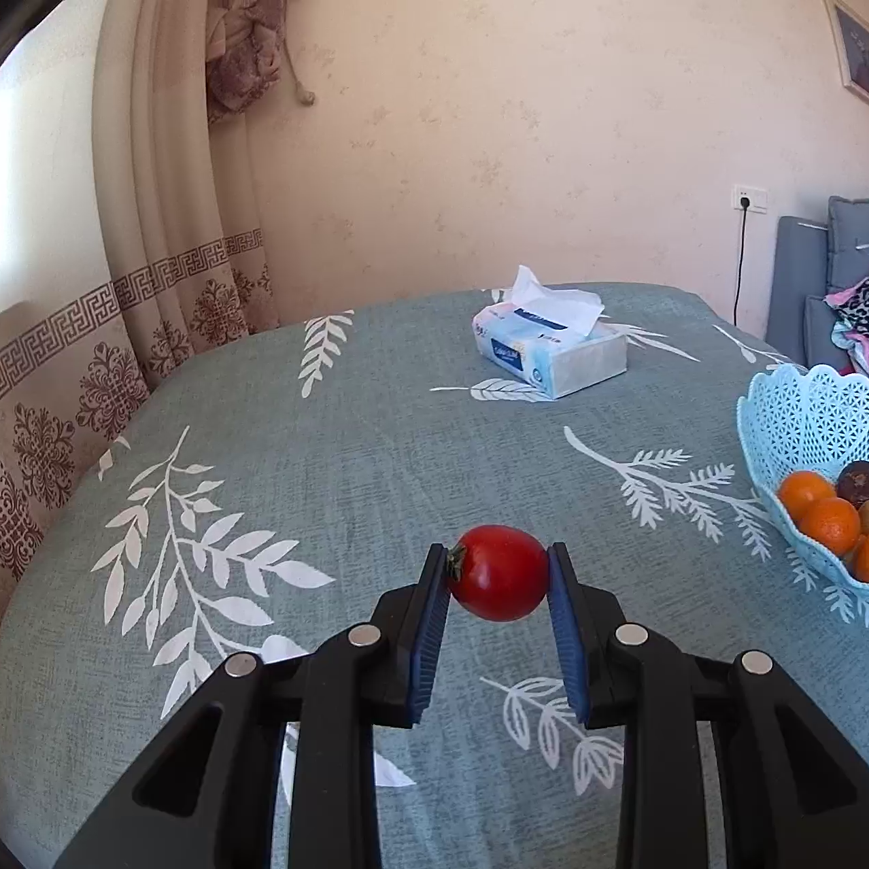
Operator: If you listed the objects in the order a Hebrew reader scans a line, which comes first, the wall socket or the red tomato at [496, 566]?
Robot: The wall socket
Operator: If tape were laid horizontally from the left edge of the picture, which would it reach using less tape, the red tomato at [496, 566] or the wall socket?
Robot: The red tomato
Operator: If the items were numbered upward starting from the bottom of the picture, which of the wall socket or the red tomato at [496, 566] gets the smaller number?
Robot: The red tomato
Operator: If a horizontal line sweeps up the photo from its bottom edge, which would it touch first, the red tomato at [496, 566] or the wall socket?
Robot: The red tomato
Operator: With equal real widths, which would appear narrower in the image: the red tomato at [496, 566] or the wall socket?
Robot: The wall socket
